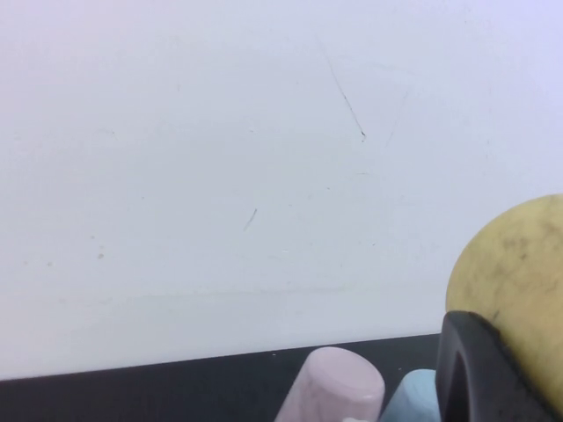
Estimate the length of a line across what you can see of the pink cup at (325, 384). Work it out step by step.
Real size: about 6.8 cm
Edges: (293, 384), (383, 384)
Size in the image = 383 - 293 = 90 px
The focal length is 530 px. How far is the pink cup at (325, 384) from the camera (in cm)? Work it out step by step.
Distance = focal length * real size / size in the image = 530 * 6.8 / 90 = 40.0 cm
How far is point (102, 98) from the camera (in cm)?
45.4
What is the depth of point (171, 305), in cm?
58.1
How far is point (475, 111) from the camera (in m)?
0.678
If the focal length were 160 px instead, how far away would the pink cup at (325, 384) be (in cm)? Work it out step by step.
Distance = focal length * real size / size in the image = 160 * 6.8 / 90 = 12.1 cm
